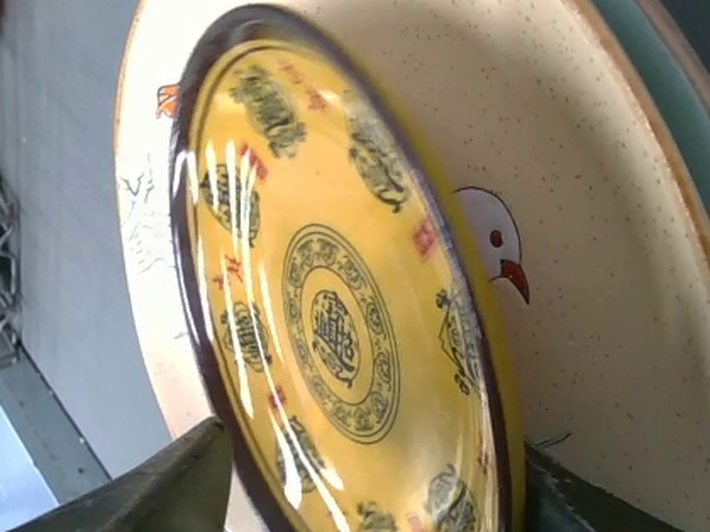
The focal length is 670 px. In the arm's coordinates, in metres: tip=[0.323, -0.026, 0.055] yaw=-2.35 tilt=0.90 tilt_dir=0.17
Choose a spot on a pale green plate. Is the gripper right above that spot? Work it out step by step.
Pale green plate: at (709, 187)
Spot straight below the gripper: (375, 423)
Offset right in the image ≈ 0.063 m
Offset up in the image ≈ 0.062 m
Image right, in the arm's axes = (cos(yaw), sin(yaw)) = (cos(-2.35), sin(-2.35)) = (-0.703, -0.711)
Image up, in the arm's axes = (-sin(yaw), cos(yaw)) = (0.711, -0.703)
Move = offset right × image right + offset up × image up = 0.063 × (-0.703, -0.711) + 0.062 × (0.711, -0.703) = (0.000, -0.088) m
New position = tip + move = (0.323, -0.026) + (0.000, -0.088) = (0.323, -0.114) m
Distance to move = √(0.000² + (-0.088)²) = 0.088 m
Lined up (within 0.02 m)? 0.088 ≥ 0.02, so no
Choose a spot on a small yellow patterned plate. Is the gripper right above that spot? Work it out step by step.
Small yellow patterned plate: at (338, 322)
Spot straight below the gripper: (375, 423)
Offset right in the image ≈ -0.013 m
Offset up in the image ≈ 0.021 m
Image right, in the arm's axes = (cos(yaw), sin(yaw)) = (cos(-2.35), sin(-2.35)) = (-0.703, -0.711)
Image up, in the arm's axes = (-sin(yaw), cos(yaw)) = (0.711, -0.703)
Move = offset right × image right + offset up × image up = -0.013 × (-0.703, -0.711) + 0.021 × (0.711, -0.703) = (0.024, -0.006) m
New position = tip + move = (0.323, -0.026) + (0.024, -0.006) = (0.347, -0.032) m
Distance to move = √(0.024² + (-0.006)²) = 0.025 m
Lined up (within 0.02 m)? 0.025 ≥ 0.02, so no
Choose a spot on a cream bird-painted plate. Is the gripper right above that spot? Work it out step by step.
Cream bird-painted plate: at (590, 238)
Spot straight below the gripper: (375, 423)
Offset right in the image ≈ 0.045 m
Offset up in the image ≈ 0.051 m
Image right, in the arm's axes = (cos(yaw), sin(yaw)) = (cos(-2.35), sin(-2.35)) = (-0.703, -0.711)
Image up, in the arm's axes = (-sin(yaw), cos(yaw)) = (0.711, -0.703)
Move = offset right × image right + offset up × image up = 0.045 × (-0.703, -0.711) + 0.051 × (0.711, -0.703) = (0.005, -0.068) m
New position = tip + move = (0.323, -0.026) + (0.005, -0.068) = (0.328, -0.094) m
Distance to move = √(0.005² + (-0.068)²) = 0.068 m
Lined up (within 0.02 m)? 0.068 ≥ 0.02, so no
